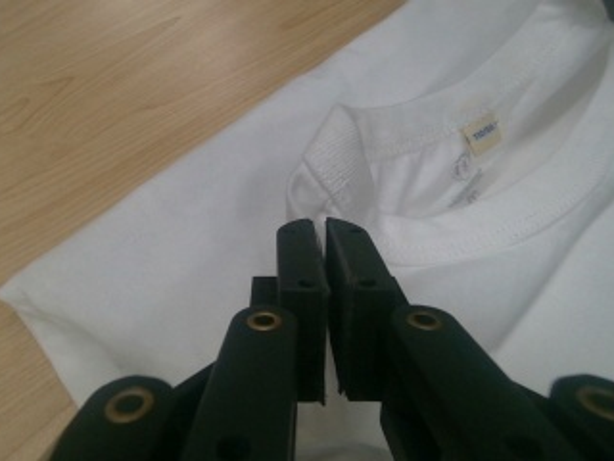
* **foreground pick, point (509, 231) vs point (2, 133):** Point (509, 231).
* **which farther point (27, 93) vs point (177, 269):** Point (27, 93).
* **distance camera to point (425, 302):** 126 millimeters.
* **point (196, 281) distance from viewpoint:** 141 millimeters.
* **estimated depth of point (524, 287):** 138 millimeters.
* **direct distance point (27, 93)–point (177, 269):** 150 millimeters.
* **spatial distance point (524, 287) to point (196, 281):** 107 millimeters.
